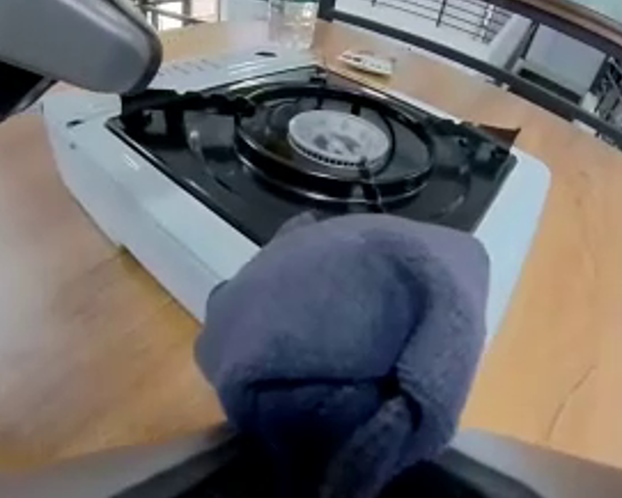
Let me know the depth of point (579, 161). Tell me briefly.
The camera sees point (579, 161) at a depth of 475 mm.
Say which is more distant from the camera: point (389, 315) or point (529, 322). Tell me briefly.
Depth comparison of point (389, 315) and point (529, 322): the farther is point (529, 322).
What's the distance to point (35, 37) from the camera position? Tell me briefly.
Point (35, 37) sits 76 mm from the camera.
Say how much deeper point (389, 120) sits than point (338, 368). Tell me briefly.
The depth gap between point (338, 368) and the farther point (389, 120) is 173 mm.
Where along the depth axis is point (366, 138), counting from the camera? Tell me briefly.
The range from the camera to point (366, 138) is 228 mm.
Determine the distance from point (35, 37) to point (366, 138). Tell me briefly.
Taking depth into account, point (35, 37) and point (366, 138) are 193 mm apart.
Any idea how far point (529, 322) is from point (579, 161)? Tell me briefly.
Point (529, 322) and point (579, 161) are 421 mm apart.
